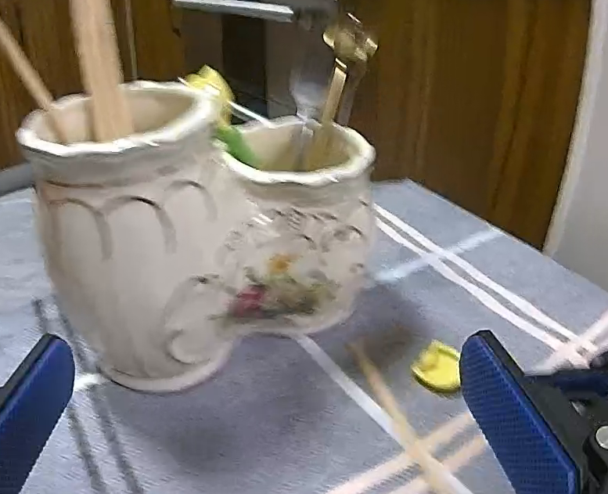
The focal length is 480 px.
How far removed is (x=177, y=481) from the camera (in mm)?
187

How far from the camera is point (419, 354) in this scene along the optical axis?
0.254 metres

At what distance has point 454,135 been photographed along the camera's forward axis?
1.875 feet

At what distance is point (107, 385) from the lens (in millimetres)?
227

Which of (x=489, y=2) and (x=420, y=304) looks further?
(x=489, y=2)

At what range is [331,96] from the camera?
0.871 feet

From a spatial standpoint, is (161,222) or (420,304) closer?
(161,222)

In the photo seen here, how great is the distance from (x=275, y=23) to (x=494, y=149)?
466mm

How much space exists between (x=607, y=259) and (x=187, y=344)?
33.6cm

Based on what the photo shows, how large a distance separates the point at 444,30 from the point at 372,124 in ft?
0.640

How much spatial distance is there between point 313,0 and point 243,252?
612 mm

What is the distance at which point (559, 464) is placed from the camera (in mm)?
69

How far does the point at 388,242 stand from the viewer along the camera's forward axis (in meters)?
0.340

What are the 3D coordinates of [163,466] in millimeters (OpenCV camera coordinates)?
(-60, 99, 192)

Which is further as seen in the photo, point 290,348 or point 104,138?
point 290,348

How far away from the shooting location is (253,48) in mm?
872

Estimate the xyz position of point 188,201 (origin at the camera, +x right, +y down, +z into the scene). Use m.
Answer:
(-0.044, -0.017, 0.179)
